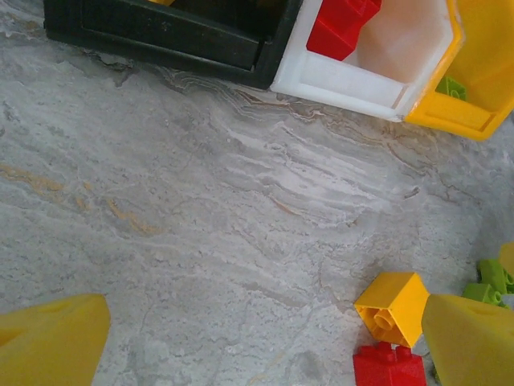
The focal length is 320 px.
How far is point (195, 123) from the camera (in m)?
0.201
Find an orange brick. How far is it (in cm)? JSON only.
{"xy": [393, 307], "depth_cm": 20.1}
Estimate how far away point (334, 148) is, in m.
0.252
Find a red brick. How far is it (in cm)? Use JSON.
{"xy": [389, 368], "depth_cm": 19.1}
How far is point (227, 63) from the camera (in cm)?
18.2
